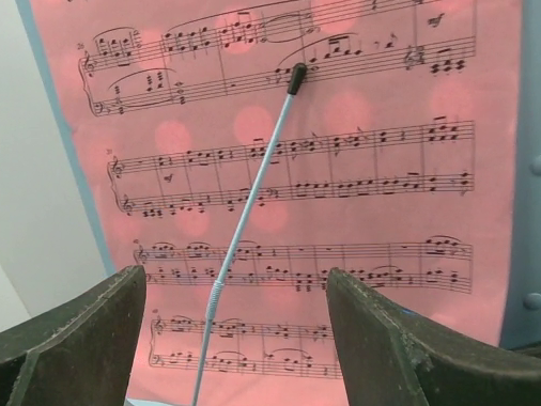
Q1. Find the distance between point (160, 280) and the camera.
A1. 235 millimeters

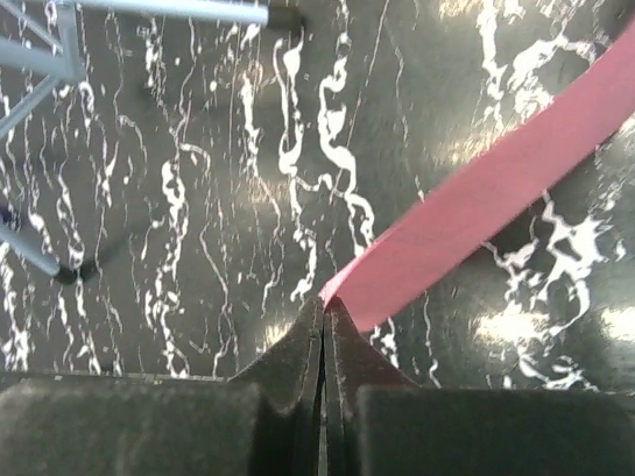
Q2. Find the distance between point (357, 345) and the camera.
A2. 101 millimeters

